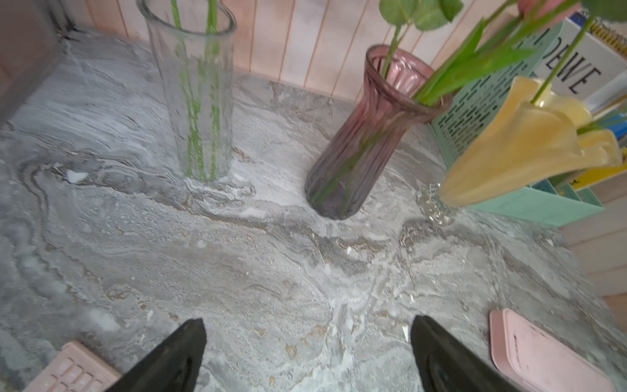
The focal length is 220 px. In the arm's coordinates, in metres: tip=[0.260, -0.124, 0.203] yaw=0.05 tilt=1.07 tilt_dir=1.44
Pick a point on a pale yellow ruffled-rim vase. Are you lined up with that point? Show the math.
Pale yellow ruffled-rim vase: pixel (519, 149)
Going straight down, the gripper lands at: (257, 342)
Error right in the picture ≈ 0.295 m
Error up in the picture ≈ 0.198 m
Picture right, in the arm's axes = (cos(yaw), sin(yaw)) = (cos(0.05), sin(0.05)) = (0.999, 0.050)
Picture up, in the arm's axes = (-sin(yaw), cos(yaw)) = (-0.050, 0.999)
Move = error right · picture right + error up · picture up = 0.295 · (0.999, 0.050) + 0.198 · (-0.050, 0.999) = (0.285, 0.213) m
Goal = tip + move = (0.260, -0.124) + (0.285, 0.213) = (0.545, 0.089) m
Distance to move = √(0.285² + 0.213²) = 0.356 m
Lined up (within 0.02 m)? 0.356 ≥ 0.02, so no
